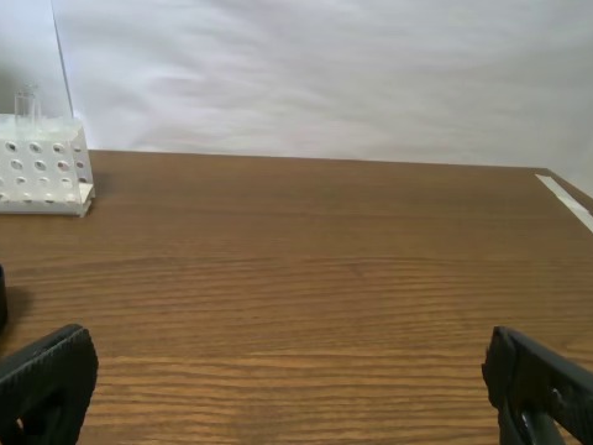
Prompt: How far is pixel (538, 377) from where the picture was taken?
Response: about 7.9 centimeters

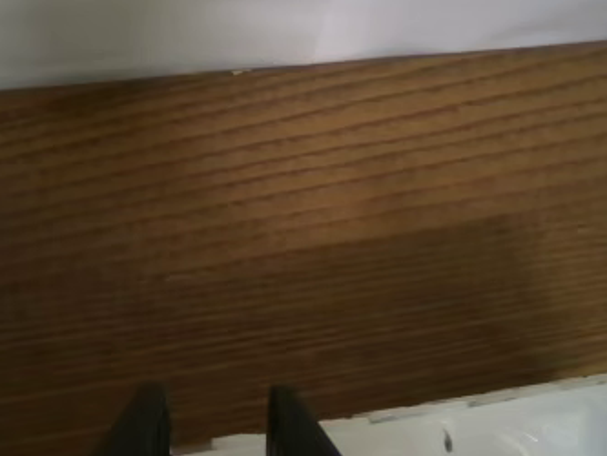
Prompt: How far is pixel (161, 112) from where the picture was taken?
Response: about 23.5 centimeters

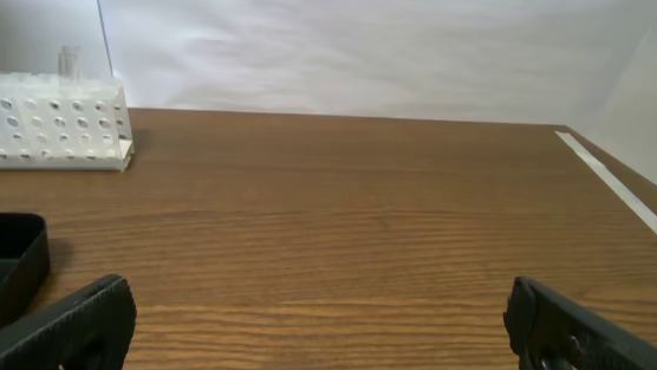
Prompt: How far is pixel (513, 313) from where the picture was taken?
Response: about 9.8 centimeters

